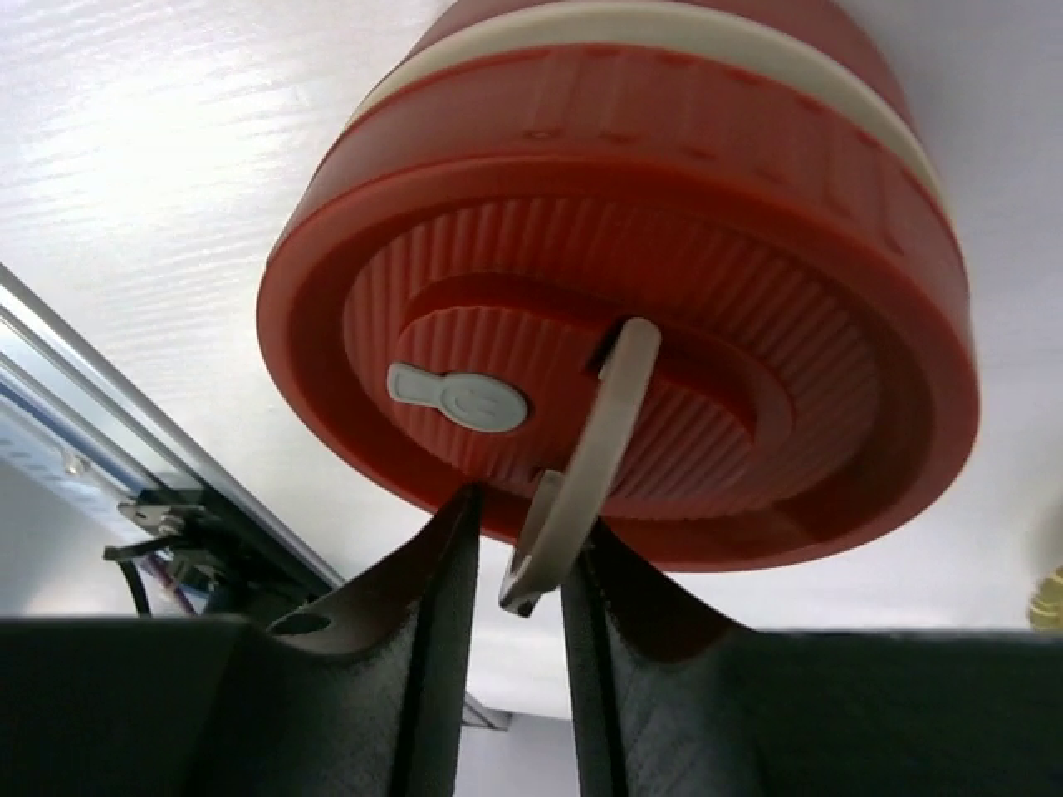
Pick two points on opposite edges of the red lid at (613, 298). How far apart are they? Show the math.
True size ≈ 9.0 cm
Edges: (281, 240), (970, 362)
Apparent size = √((970 − 281)² + (362 − 240)²) = 700 px
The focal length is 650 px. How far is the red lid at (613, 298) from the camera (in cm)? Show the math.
Distance from the camera = focal length × true size ÷ apparent size = 650 × 9.0 ÷ 700 = 8.4 cm
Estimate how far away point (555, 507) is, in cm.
9.6
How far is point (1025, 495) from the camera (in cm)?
19.6
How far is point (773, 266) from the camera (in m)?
0.079
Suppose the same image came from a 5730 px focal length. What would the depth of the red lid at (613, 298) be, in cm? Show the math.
Distance from the camera = focal length × true size ÷ apparent size = 5730 × 9.0 ÷ 700 = 73.7 cm
